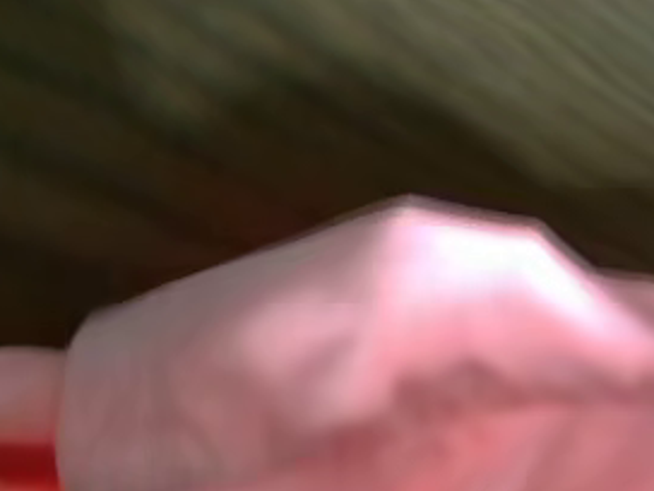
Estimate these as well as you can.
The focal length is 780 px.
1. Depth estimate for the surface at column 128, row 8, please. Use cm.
Approx. 15.0 centimetres.
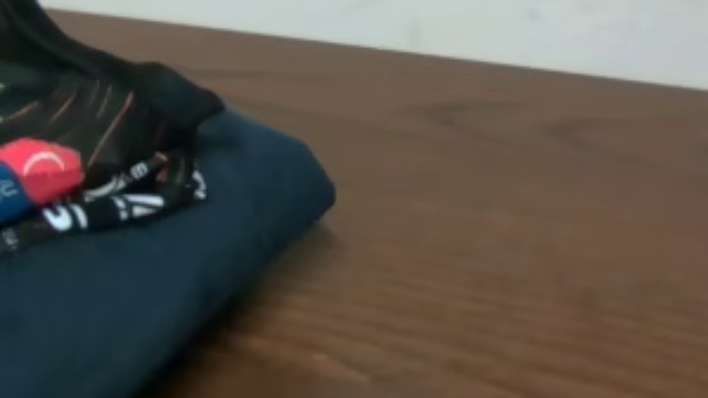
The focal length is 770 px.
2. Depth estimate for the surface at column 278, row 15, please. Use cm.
Approx. 62.4 centimetres.
